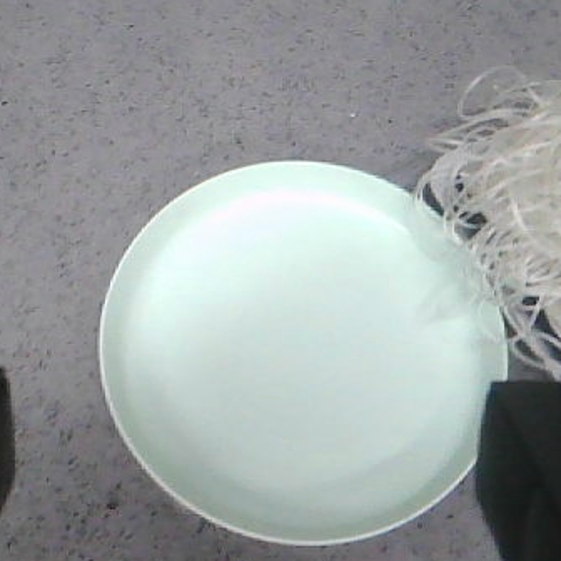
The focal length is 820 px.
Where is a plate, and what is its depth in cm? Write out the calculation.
Location: (301, 343)
Edge pixels: (237, 531), (362, 171)
Span in pixels = sqrt((362 - 237)^2 + (531 - 171)^2) = 381 px
Actual span ≈ 18.1 cm
Depth = focal length * actual span / span in pixels = 820 * 18.1 / 381 = 39.0 cm
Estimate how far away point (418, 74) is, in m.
0.47
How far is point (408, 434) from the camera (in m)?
0.37
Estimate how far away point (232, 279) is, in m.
0.40
